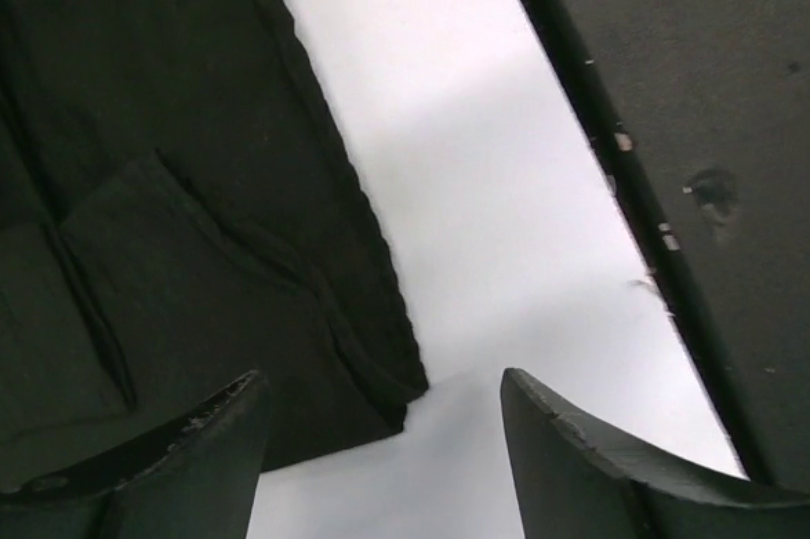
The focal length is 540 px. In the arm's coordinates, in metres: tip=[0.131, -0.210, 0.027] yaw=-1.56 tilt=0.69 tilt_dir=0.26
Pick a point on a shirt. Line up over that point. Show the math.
Shirt: at (152, 221)
Spot straight below the gripper: (395, 368)
Error right in the picture ≈ -0.076 m
Error up in the picture ≈ 0.045 m
Picture right, in the arm's axes = (cos(yaw), sin(yaw)) = (cos(-1.56), sin(-1.56)) = (0.011, -1.000)
Picture up, in the arm's axes = (-sin(yaw), cos(yaw)) = (1.000, 0.011)
Move = error right * picture right + error up * picture up = -0.076 * (0.011, -1.000) + 0.045 * (1.000, 0.011) = (0.044, 0.076) m
Target = tip + move = (0.131, -0.210) + (0.044, 0.076) = (0.175, -0.134) m
Distance to move = sqrt(0.044^2 + 0.076^2) = 0.088 m
Lined up before moving (within 0.02 m)? 0.088 >= 0.02, so no
